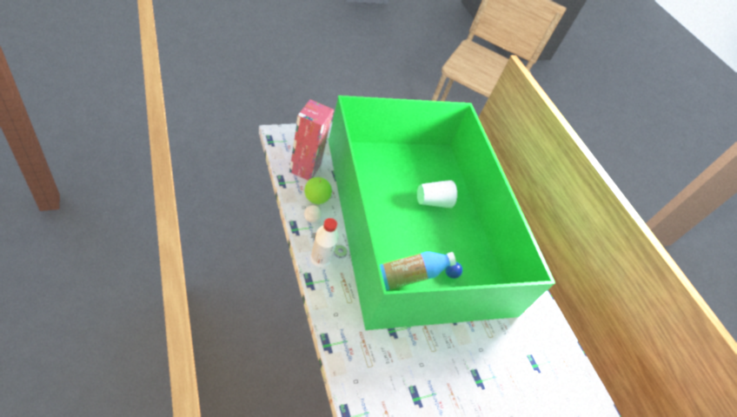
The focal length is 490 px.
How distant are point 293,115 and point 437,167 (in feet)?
5.06

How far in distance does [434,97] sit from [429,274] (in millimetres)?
1841

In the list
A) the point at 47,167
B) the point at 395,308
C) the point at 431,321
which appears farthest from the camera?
the point at 47,167

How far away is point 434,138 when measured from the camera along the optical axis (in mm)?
1514

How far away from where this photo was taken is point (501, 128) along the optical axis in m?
1.60

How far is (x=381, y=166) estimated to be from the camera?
1423 mm

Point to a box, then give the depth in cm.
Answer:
[310,139], 121.6 cm

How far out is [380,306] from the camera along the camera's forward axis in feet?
3.29

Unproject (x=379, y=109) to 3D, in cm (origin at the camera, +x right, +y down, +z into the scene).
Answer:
(3.1, -28.0, 137.3)

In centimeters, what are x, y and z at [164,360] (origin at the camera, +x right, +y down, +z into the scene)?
(-76.2, 57.0, 182.3)

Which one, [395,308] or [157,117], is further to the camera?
[395,308]

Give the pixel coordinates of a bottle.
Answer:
(414, 268)

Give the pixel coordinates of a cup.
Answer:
(437, 194)

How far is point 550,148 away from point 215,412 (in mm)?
1449

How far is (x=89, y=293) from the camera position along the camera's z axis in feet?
6.29

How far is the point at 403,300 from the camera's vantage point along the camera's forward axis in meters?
1.00

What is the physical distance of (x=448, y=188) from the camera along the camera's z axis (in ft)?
4.34

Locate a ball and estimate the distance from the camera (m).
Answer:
(454, 271), 1.201 m

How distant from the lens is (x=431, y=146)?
5.016 feet

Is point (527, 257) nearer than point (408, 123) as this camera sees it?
Yes

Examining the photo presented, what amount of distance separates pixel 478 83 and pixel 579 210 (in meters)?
1.46
